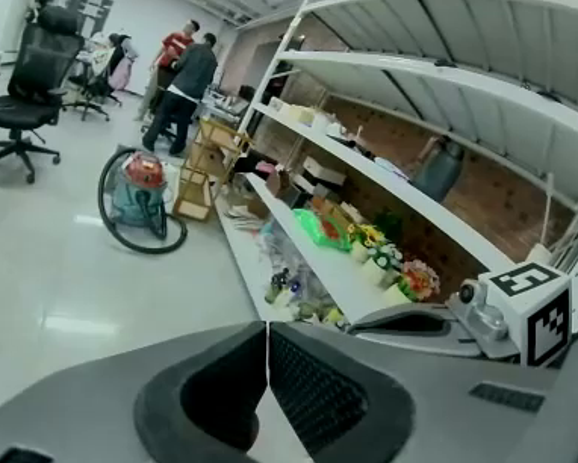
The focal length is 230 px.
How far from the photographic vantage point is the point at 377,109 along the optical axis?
1543 mm

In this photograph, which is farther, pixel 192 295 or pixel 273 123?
pixel 273 123

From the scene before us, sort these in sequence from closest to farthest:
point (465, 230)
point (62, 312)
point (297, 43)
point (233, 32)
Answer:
point (465, 230)
point (62, 312)
point (297, 43)
point (233, 32)

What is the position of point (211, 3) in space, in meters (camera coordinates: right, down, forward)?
(-1.655, -5.122, 3.549)

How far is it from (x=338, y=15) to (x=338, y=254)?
1.63 meters

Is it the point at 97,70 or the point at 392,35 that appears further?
the point at 97,70

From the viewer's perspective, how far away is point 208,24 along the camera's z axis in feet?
13.28

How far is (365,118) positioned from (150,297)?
6.142 ft

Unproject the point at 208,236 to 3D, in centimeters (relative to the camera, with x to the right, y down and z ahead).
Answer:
(-61.9, 4.6, 169.0)

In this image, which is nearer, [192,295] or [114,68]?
[192,295]

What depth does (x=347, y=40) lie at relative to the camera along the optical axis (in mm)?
1543

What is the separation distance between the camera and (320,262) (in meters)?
0.97

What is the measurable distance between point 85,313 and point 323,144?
1325 millimetres

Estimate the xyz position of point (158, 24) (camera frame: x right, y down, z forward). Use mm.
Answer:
(-2919, -4714, 3531)

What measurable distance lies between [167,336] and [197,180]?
166.0 centimetres

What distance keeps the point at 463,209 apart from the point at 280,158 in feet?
5.86

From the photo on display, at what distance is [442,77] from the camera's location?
613 millimetres

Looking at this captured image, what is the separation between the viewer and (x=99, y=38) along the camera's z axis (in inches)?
99.04

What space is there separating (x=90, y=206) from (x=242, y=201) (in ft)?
3.67

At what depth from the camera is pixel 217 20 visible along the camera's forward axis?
4068 mm

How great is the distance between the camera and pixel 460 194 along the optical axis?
1.11 meters

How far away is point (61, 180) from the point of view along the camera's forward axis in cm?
119.0

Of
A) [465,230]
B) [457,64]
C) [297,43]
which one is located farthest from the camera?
[297,43]
